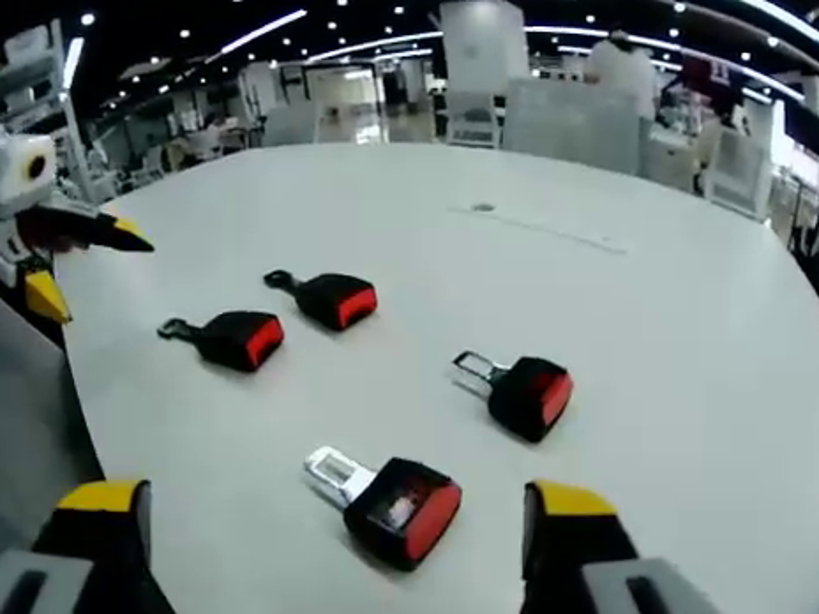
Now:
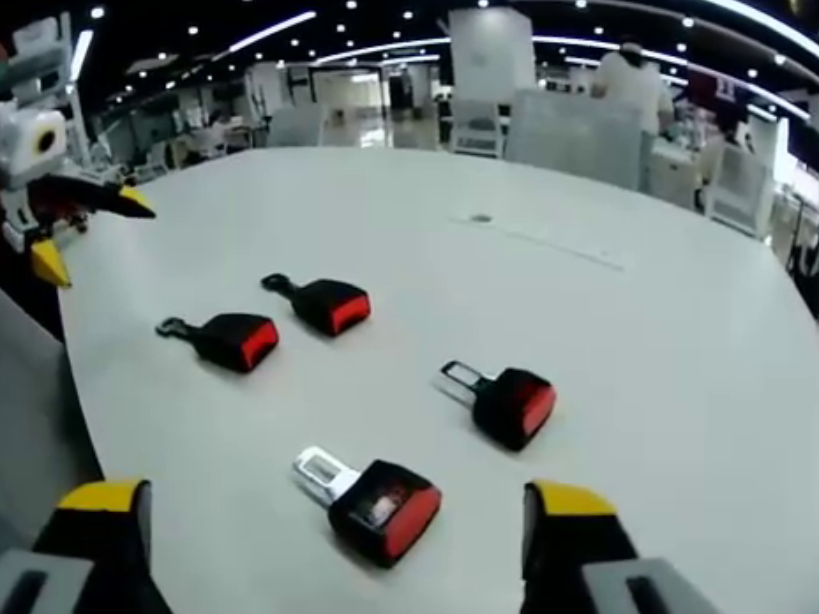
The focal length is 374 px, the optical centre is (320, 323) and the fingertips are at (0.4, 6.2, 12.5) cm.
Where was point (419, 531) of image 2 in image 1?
[440, 532]
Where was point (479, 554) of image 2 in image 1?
[501, 553]
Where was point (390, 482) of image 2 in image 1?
[409, 481]
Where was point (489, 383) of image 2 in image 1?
[504, 373]
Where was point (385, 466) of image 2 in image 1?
[402, 464]
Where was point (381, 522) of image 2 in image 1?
[400, 524]
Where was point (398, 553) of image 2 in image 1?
[419, 555]
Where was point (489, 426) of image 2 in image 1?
[506, 417]
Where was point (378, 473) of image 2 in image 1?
[395, 472]
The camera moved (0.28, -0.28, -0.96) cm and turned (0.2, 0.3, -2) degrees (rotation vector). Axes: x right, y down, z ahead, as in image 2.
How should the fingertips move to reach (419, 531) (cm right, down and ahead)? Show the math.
In image 1: (440, 532)
Lens distortion: too large to triangulate
Depth by eye ≈ 17.0 cm
Right of the camera ≈ 5.2 cm
Down from the camera ≈ 11.0 cm
From the fingertips = (right, down, depth) − fingertips = (5.2, 11.0, 17.0) − (0.4, 6.2, 12.5) = (4.8, 4.8, 4.5) cm
Between the fingers? no
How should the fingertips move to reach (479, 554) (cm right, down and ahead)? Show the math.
In image 1: (501, 553)
Lens distortion: too large to triangulate
Depth by eye ≈ 16.2 cm
Right of the camera ≈ 8.7 cm
Down from the camera ≈ 12.7 cm
From the fingertips = (right, down, depth) − fingertips = (8.7, 12.7, 16.2) − (0.4, 6.2, 12.5) = (8.3, 6.5, 3.7) cm
Between the fingers? no
